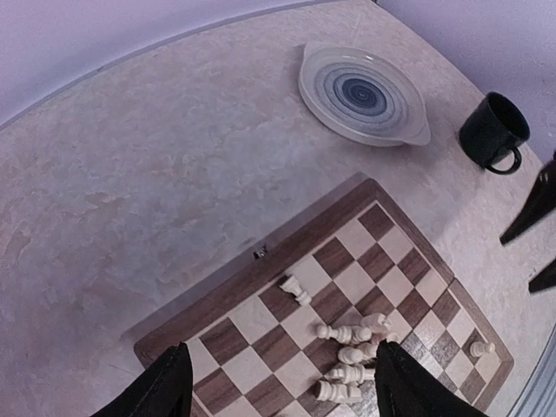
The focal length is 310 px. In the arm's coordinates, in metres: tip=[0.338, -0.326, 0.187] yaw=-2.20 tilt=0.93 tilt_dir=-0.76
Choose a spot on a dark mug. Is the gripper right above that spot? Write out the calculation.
Dark mug: pixel (495, 129)
Going straight down, the gripper lands at: (252, 355)
Offset right in the picture ~ 0.320 m
Offset up in the picture ~ 0.245 m
Picture right, in the arm's axes = (cos(yaw), sin(yaw)) = (cos(-2.20), sin(-2.20)) = (-0.589, -0.808)
Picture up, in the arm's axes = (-sin(yaw), cos(yaw)) = (0.808, -0.589)
Move = offset right * picture right + offset up * picture up = 0.320 * (-0.589, -0.808) + 0.245 * (0.808, -0.589) = (0.009, -0.403) m
Goal = tip + move = (0.338, -0.326) + (0.009, -0.403) = (0.347, -0.729) m
Distance to move = sqrt(0.009**2 + (-0.403)**2) = 0.403 m
Lined up (within 0.02 m)? 0.403 >= 0.02, so no
